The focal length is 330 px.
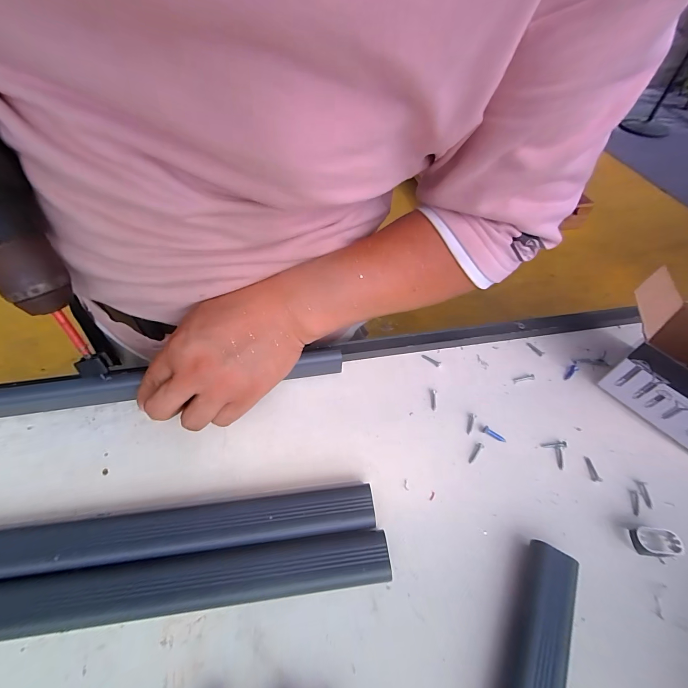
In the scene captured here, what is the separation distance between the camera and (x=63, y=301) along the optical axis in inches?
9.26

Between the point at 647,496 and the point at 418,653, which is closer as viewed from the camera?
the point at 418,653

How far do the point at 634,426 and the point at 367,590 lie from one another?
0.869 feet

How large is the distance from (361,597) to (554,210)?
0.299 m

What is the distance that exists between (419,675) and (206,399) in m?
0.211

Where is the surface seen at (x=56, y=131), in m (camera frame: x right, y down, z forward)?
(-0.162, -0.120, 0.189)

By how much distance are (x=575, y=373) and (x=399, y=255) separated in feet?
0.693

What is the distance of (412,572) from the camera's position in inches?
8.70

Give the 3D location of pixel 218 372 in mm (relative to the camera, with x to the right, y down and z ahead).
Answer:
(-88, 20, 233)

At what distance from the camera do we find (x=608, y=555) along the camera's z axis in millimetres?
229

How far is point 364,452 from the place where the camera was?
0.887ft

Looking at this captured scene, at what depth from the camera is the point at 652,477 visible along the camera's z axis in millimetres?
262

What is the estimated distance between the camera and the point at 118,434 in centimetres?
27.3

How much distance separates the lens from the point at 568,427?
11.46 inches

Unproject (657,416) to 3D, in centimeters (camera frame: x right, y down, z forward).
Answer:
(26.7, 6.2, 28.5)

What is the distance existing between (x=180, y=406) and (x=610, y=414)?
35.9 cm

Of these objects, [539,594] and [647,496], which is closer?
[539,594]

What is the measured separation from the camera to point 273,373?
257mm

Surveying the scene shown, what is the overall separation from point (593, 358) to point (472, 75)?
0.999 feet

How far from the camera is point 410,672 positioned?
0.191 m

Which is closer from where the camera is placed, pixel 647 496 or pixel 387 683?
pixel 387 683

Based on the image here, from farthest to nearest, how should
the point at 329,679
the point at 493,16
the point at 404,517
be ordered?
the point at 404,517, the point at 329,679, the point at 493,16

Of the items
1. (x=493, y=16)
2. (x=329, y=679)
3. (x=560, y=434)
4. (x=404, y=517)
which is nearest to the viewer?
(x=493, y=16)
